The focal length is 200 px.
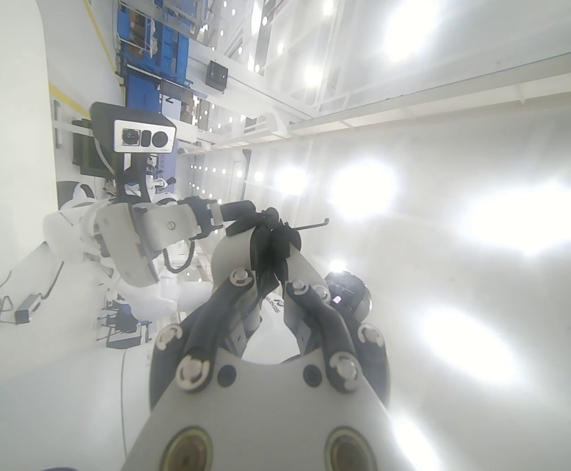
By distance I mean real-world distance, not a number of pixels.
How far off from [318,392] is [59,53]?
3422 millimetres

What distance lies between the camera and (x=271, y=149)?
5957mm

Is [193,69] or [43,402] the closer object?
[43,402]

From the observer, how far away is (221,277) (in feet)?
0.342

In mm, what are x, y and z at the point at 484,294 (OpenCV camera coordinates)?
(2840, 815, 2693)

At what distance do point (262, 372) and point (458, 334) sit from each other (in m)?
4.151

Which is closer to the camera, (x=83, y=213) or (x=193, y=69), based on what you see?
(x=83, y=213)

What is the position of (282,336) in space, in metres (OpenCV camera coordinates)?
(0.018, 0.229, 0.446)

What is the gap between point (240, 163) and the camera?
22.129ft

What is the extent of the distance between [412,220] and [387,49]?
310.5 cm

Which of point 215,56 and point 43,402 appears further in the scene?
point 215,56

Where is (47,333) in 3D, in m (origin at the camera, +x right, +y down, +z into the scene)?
(-2.479, 1.090, 2.169)

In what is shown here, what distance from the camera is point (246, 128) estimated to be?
5.988 meters

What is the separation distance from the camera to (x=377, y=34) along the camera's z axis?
12.016 ft

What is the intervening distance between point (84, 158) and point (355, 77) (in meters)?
4.809

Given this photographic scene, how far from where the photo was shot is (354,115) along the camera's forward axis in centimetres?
396.2

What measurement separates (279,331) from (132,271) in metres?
0.381

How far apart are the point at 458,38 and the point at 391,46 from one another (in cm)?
98.5

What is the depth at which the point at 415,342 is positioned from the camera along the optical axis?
3259 mm

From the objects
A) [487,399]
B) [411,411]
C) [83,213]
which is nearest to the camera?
[83,213]

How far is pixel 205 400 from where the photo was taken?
0.056 metres

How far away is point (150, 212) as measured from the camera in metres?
0.185

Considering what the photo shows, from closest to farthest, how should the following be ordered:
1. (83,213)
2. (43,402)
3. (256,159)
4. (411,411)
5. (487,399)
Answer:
1. (83,213)
2. (43,402)
3. (487,399)
4. (411,411)
5. (256,159)
